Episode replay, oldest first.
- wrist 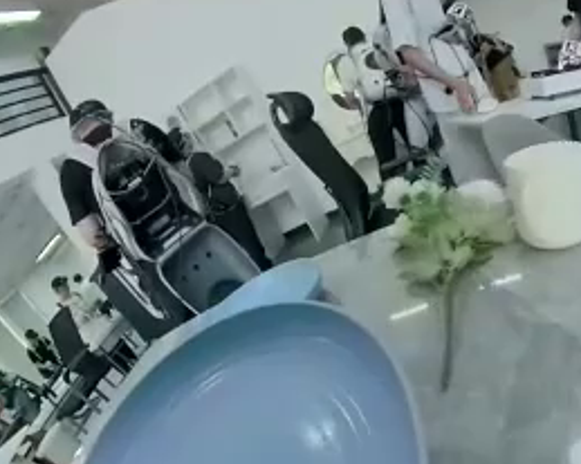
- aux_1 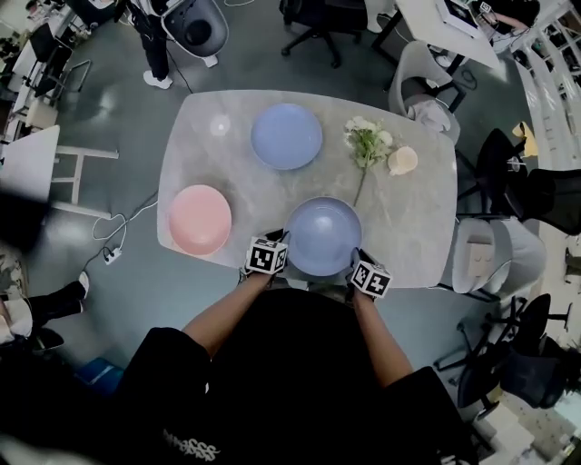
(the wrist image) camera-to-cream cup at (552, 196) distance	0.265 metres.
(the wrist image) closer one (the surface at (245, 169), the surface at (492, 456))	The surface at (492, 456).
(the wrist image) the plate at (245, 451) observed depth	0.166 metres.
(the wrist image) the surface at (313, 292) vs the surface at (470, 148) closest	The surface at (313, 292).
